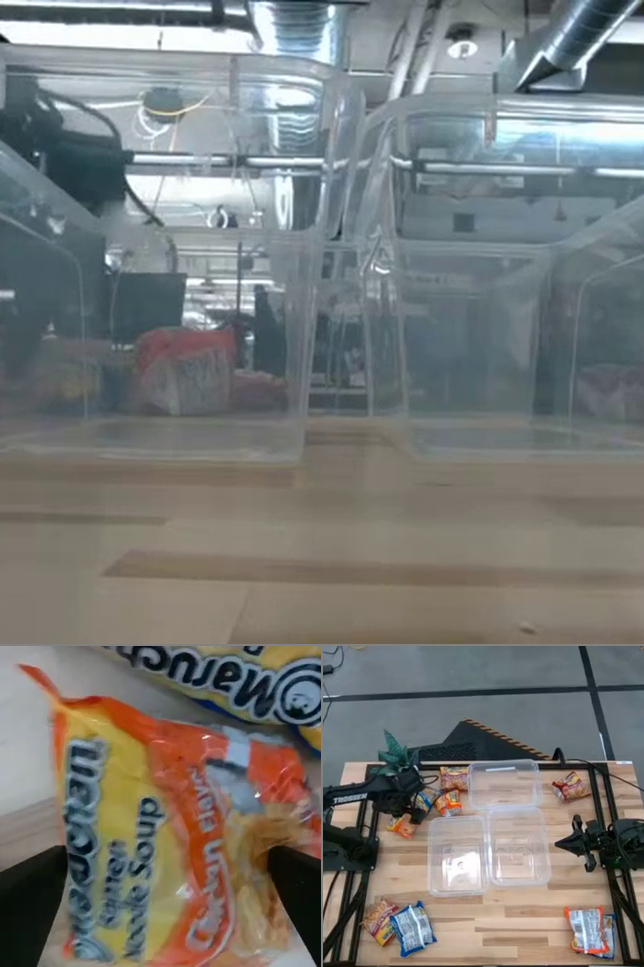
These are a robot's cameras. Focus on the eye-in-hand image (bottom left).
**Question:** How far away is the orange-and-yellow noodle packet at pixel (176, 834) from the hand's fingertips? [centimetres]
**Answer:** 1.6 cm

